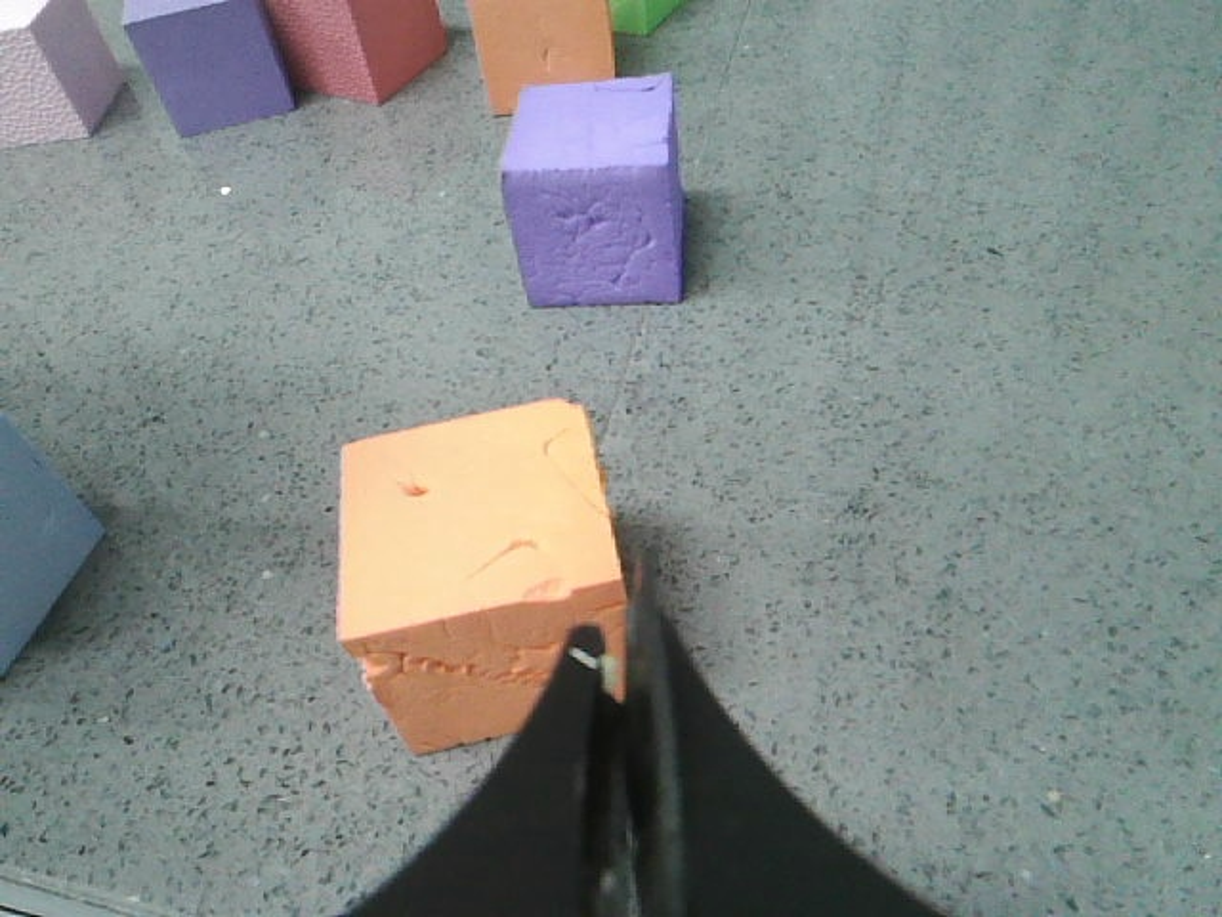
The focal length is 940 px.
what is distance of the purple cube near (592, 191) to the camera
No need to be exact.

13 in

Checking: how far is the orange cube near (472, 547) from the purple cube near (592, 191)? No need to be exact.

6 in

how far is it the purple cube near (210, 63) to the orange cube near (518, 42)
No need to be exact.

6 in

